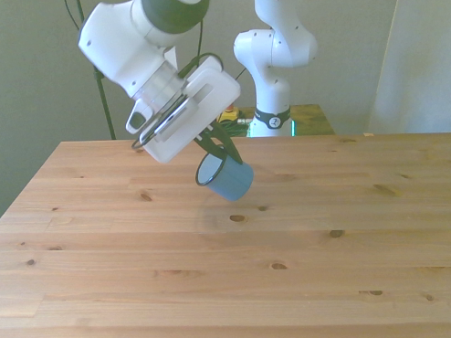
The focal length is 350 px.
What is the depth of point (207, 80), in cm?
57.4
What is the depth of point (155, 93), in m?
0.56
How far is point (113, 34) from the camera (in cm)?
52.9
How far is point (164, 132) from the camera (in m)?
0.62
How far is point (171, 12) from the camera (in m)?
0.50
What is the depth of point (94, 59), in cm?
54.6
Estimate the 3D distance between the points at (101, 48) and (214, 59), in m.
0.17
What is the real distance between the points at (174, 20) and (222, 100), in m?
0.15
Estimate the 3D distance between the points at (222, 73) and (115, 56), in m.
0.17
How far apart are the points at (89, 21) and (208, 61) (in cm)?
18.7
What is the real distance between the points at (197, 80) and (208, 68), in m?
0.03
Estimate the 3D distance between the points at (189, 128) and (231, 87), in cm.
10.2
